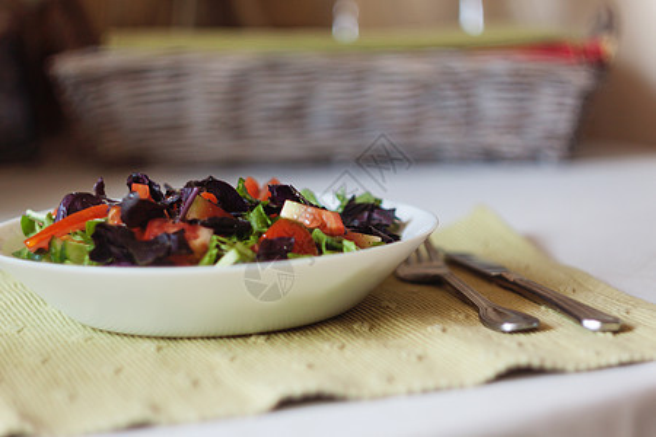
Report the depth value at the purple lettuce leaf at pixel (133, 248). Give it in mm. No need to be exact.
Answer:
478 millimeters
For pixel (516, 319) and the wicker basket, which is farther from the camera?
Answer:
the wicker basket
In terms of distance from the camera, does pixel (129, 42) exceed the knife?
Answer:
yes
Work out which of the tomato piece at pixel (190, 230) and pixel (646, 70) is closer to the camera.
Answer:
the tomato piece at pixel (190, 230)
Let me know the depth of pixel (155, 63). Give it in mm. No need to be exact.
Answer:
953 millimeters
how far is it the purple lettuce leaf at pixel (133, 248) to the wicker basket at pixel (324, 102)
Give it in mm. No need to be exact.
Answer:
530 millimeters
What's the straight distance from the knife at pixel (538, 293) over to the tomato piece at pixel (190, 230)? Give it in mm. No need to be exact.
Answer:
177 millimeters
